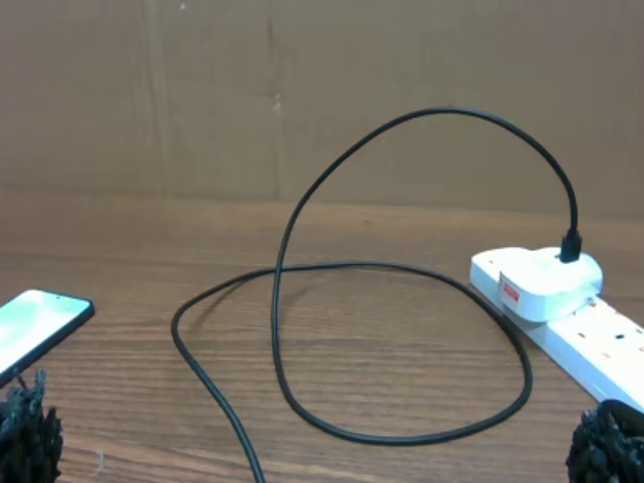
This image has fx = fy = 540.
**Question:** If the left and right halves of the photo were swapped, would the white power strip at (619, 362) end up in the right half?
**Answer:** no

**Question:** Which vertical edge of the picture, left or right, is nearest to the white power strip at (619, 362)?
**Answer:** right

